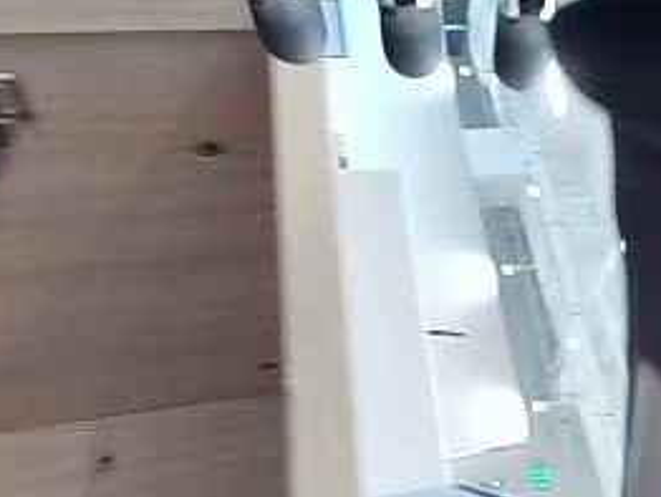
In this photo, does the surface at (54, 271) lie less than 0.8 m from the point the shot was taken from?
yes
In this photo, does the surface at (104, 29) lie less than 0.5 m from the point the shot was taken from?
yes
In this photo, does the surface at (652, 243) lie less than 0.086 m from the point the shot was taken from?
yes
In this photo, does the surface at (190, 306) lie less than 0.15 m from the point the shot was taken from?
no
In this photo, does the surface at (13, 208) lie less than 0.1 m from the point the shot was taken from?
no
In this photo, does the surface at (309, 185) lie less than 0.44 m from the point the shot was taken from?
yes
Depth to the surface at (220, 356), please.
around 0.415 m
Work out how far the surface at (190, 306) is from the surface at (54, 271).
around 0.057 m
